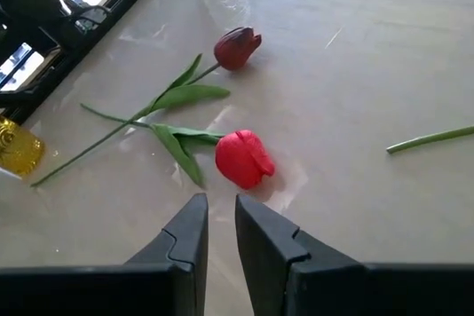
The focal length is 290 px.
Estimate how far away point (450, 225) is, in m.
0.148
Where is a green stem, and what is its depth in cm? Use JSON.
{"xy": [435, 138], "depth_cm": 17.2}
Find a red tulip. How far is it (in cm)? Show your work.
Location: (243, 161)
Endpoints: (228, 135), (256, 185)
Apparent size = √((256 − 228)² + (185 − 135)²) = 57 px
Actual size ≈ 4.3 cm
Depth = focal length × actual size ÷ apparent size = 290 × 4.3 ÷ 57 = 21.9 cm
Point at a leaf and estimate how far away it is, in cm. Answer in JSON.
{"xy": [185, 159], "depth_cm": 26.2}
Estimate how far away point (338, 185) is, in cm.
18.7
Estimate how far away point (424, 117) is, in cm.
18.1
